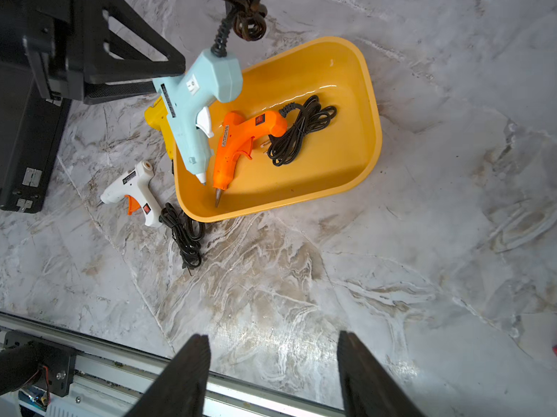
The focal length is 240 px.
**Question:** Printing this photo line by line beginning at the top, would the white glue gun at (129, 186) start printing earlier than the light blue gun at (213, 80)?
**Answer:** no

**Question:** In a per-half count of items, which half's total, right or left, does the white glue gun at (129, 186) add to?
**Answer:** left

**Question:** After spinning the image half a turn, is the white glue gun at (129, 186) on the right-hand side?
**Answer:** yes

